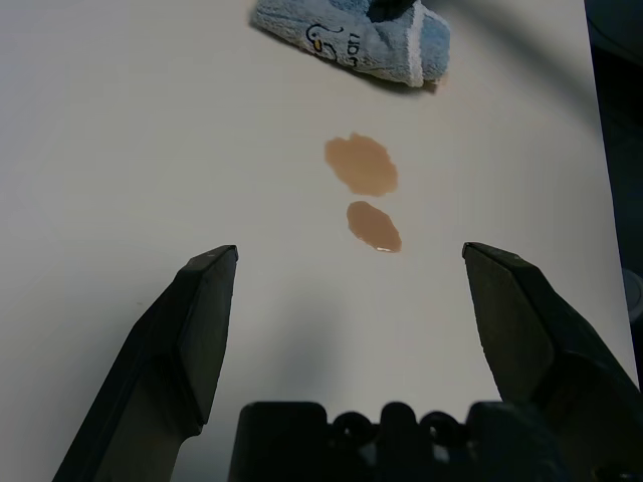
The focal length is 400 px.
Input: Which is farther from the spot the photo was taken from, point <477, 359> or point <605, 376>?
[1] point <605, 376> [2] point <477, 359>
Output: 2
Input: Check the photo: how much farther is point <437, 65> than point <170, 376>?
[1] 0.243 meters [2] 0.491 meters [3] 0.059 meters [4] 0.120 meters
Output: 1
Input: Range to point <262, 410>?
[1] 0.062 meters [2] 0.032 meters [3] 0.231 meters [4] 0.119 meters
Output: 1
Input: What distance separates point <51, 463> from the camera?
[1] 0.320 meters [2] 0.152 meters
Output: 2
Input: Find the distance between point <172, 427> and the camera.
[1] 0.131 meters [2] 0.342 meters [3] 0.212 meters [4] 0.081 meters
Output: 4
